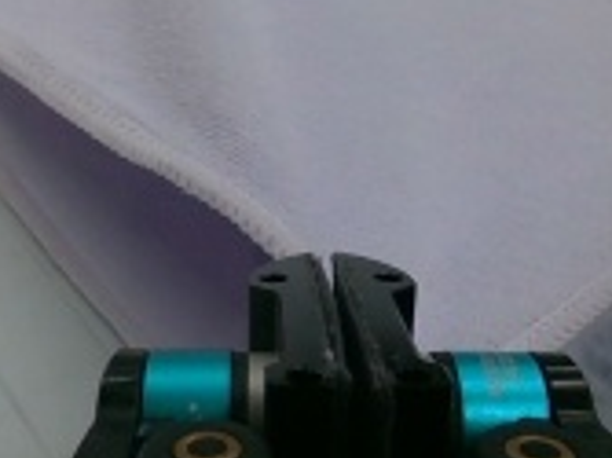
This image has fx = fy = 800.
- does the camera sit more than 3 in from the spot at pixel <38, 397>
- yes
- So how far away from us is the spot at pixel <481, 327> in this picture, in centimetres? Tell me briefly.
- The spot at pixel <481, 327> is at a depth of 14.7 cm.
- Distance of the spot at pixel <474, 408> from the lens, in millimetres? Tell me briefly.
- The spot at pixel <474, 408> has a depth from the camera of 80 mm.
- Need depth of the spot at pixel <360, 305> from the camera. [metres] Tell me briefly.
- In this image, the depth of the spot at pixel <360, 305> is roughly 0.091 m.
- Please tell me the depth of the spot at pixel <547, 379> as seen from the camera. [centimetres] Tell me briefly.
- From the viewpoint of this photo, the spot at pixel <547, 379> is 8.3 cm away.
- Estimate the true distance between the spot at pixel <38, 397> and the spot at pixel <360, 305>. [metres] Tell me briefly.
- From the spot at pixel <38, 397> to the spot at pixel <360, 305> it is 0.079 m.
